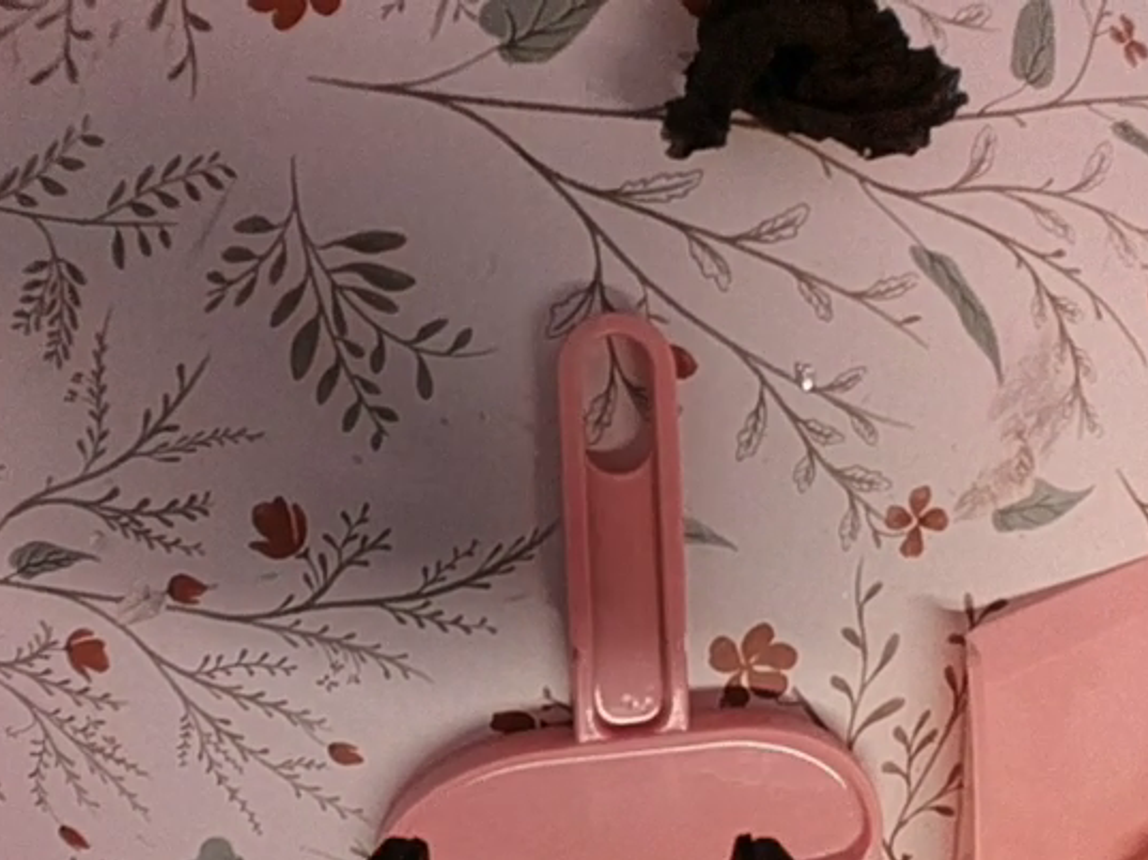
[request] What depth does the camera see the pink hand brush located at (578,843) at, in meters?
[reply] About 0.149 m
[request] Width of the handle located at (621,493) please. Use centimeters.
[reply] About 2.1 cm
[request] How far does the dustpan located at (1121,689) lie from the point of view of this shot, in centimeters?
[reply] About 16.0 cm
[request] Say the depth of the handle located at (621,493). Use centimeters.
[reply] About 13.2 cm
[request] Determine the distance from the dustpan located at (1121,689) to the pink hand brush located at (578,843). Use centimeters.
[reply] About 15.3 cm
